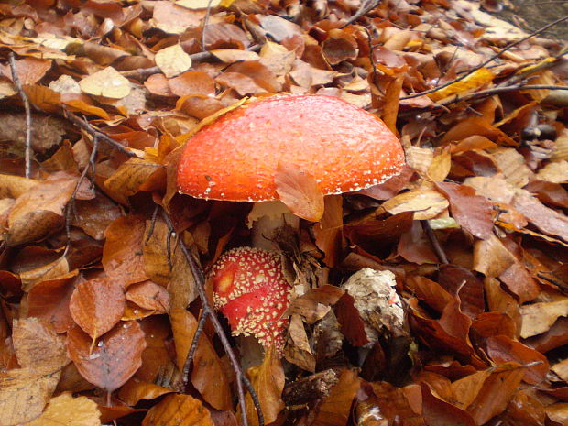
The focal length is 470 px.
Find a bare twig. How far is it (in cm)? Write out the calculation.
Position in the image: (27, 113)
Endpoints: (13, 52), (30, 176)
Size in the image = √((30 − 13)² + (176 − 52)²) = 125 px
Physical size ≈ 9.9 cm
Distance = focal length × physical size / size in the image = 470 × 9.9 / 125 = 37.2 cm
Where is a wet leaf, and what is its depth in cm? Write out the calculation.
Position in the image: (108, 355)
Endpoints: (73, 361), (145, 347)
Size in the image = √((145 − 73)² + (361 − 347)²) = 73 px
Physical size ≈ 4.4 cm
Distance = focal length × physical size / size in the image = 470 × 4.4 / 73 = 28.3 cm
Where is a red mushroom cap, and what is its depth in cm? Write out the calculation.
Position in the image: (288, 141)
Endpoints: (180, 159), (396, 137)
Size in the image = √((396 − 180)² + (159 − 137)²) = 217 px
Physical size ≈ 13.4 cm
Distance = focal length × physical size / size in the image = 470 × 13.4 / 217 = 29.0 cm
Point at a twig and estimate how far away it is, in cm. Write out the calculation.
Position in the image: (156, 69)
Endpoints: (123, 76), (258, 45)
Size in the image = √((258 − 123)² + (76 − 45)²) = 139 px
Physical size ≈ 13.2 cm
Distance = focal length × physical size / size in the image = 470 × 13.2 / 139 = 44.6 cm
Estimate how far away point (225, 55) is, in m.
0.459
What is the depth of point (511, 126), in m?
0.485
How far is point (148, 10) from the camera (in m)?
0.528
